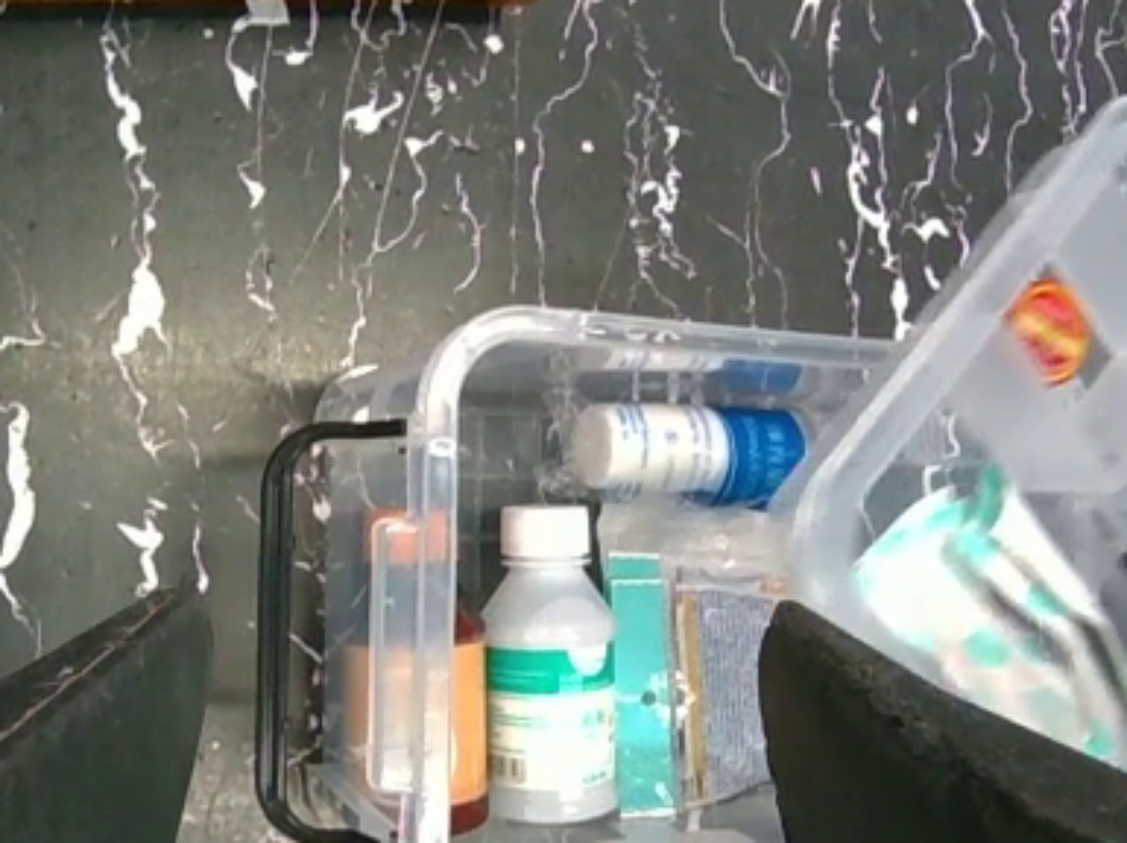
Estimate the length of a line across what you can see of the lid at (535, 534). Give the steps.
Actual span ~ 2.9 cm
Edges: (502, 534), (589, 534)
Span in the image = 589 - 502 = 87 px
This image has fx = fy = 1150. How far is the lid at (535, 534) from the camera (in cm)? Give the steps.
Depth = focal length * actual span / span in the image = 1150 * 2.9 / 87 = 38.3 cm
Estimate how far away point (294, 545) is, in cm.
37.2
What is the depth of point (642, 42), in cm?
42.3
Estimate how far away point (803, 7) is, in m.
0.452
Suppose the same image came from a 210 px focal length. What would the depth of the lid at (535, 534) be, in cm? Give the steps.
Depth = focal length * actual span / span in the image = 210 * 2.9 / 87 = 7.0 cm
